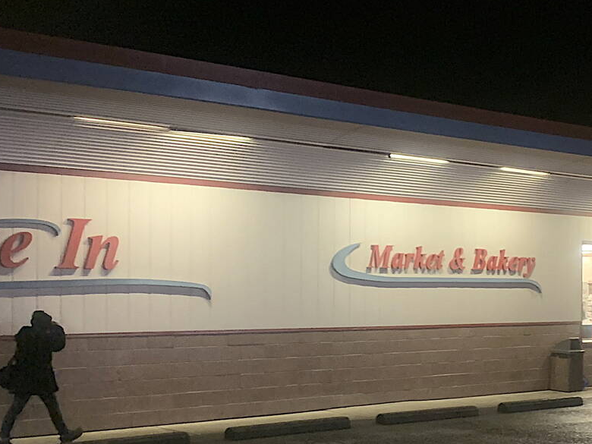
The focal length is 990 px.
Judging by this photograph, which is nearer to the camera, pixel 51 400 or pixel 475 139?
pixel 51 400

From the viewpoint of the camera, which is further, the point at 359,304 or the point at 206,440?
the point at 359,304

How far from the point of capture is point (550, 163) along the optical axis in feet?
56.5

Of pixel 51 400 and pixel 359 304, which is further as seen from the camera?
pixel 359 304

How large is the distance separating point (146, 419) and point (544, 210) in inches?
339

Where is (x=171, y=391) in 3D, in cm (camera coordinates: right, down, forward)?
(-178, 249, 1494)

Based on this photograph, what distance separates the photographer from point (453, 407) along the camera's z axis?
620 inches

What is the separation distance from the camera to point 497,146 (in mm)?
15898

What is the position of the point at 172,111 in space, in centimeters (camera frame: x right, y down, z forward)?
(-157, -144, 1372)

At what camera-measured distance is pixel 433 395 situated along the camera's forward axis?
17.4 meters

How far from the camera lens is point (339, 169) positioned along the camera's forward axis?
16117mm

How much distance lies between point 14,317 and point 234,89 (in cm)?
424

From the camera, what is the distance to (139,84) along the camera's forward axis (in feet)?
41.7

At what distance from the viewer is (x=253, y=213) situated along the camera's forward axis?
51.8 feet

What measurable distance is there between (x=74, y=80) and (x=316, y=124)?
11.8ft

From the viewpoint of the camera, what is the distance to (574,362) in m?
18.3

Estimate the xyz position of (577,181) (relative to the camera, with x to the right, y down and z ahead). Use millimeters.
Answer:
(5352, -809, 18319)

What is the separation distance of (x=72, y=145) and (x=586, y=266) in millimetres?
10538

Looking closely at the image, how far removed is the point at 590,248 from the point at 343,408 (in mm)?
6729

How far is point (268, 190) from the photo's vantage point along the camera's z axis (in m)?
15.9

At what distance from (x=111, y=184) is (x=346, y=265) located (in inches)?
158
